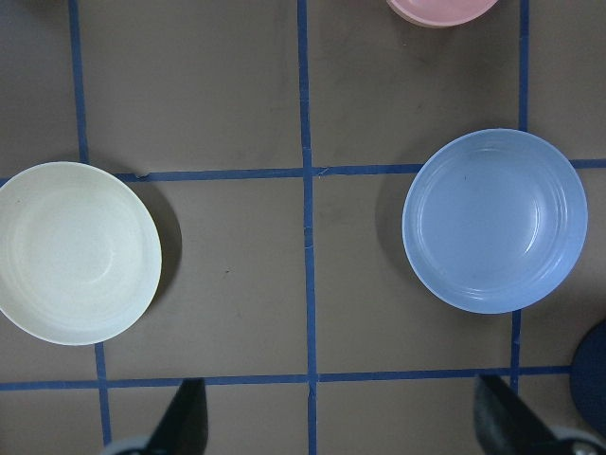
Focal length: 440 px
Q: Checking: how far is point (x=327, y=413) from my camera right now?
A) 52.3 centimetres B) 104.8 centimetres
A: A
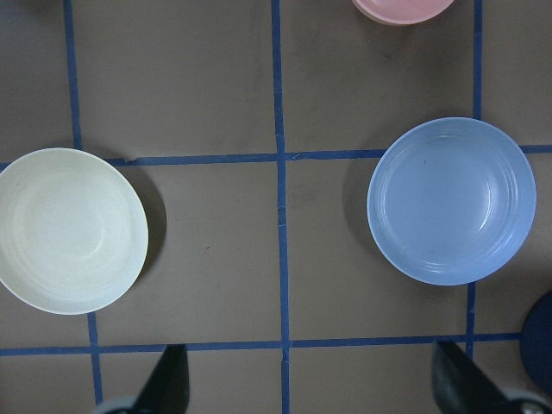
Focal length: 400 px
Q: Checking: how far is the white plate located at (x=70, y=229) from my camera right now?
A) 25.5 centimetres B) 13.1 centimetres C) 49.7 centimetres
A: C
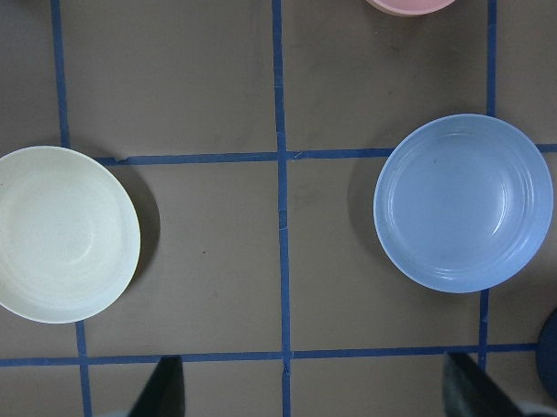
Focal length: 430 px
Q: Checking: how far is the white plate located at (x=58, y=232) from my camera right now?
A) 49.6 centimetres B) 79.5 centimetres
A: A
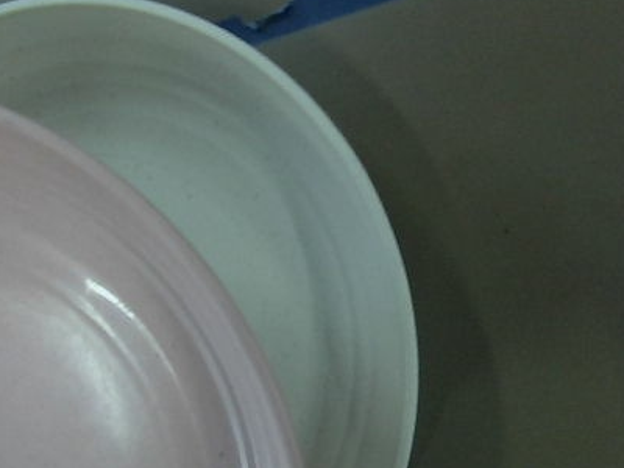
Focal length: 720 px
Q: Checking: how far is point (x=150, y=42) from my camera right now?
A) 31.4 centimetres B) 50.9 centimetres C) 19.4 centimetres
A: C
